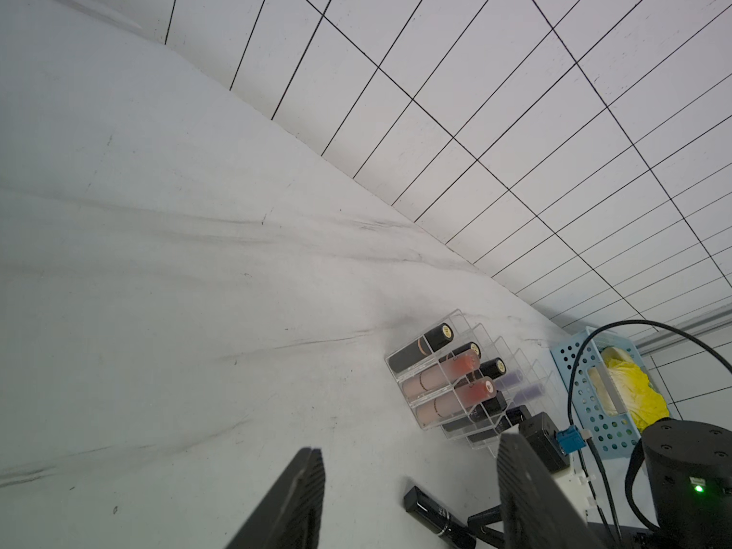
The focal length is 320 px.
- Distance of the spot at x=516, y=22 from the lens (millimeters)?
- 359 mm.
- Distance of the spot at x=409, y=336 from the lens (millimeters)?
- 396 mm.
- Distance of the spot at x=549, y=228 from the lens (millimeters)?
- 547 mm.
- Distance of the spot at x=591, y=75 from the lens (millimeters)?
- 385 mm.
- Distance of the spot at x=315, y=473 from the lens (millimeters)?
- 88 mm.
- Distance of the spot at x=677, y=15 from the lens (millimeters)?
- 336 mm.
